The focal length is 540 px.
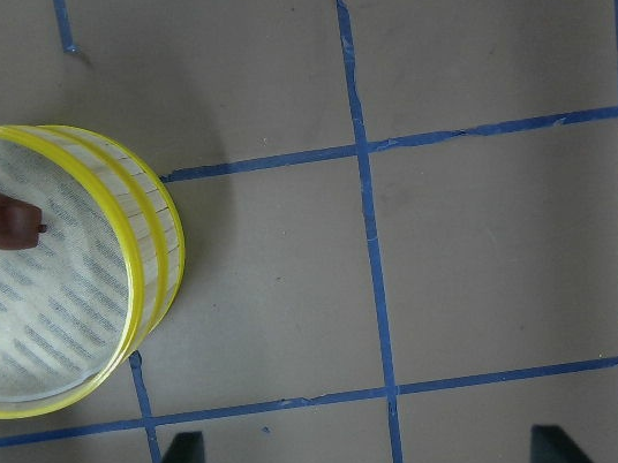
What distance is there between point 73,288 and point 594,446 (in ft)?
1.695

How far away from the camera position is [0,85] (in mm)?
488

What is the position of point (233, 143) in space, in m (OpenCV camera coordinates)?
(-0.068, -0.080, 0.490)

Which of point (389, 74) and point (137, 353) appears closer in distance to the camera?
point (389, 74)

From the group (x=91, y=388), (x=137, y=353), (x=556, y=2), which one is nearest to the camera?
(x=91, y=388)

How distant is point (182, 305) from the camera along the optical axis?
51.7 cm

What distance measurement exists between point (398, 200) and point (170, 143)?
214 mm

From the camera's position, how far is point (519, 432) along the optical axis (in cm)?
52.9

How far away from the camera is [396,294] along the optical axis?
50.8 centimetres

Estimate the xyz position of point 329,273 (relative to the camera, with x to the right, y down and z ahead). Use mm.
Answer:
(19, 40, 507)

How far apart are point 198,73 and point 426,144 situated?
0.211 metres

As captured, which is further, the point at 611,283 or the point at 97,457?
the point at 97,457

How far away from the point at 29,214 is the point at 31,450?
0.285 meters

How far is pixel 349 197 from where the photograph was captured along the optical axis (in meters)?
0.493

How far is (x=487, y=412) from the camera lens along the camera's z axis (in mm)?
526

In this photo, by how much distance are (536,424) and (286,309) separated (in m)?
0.278

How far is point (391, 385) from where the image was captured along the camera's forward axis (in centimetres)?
52.4

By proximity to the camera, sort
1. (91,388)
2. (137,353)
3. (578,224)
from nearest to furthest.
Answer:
(91,388)
(578,224)
(137,353)

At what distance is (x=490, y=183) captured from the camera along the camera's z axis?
484mm

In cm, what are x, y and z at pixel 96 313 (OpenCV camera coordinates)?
(-17.0, 6.6, 43.1)

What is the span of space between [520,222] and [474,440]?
0.226 meters

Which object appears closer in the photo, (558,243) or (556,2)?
(556,2)

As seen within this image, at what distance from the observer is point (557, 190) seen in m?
0.483
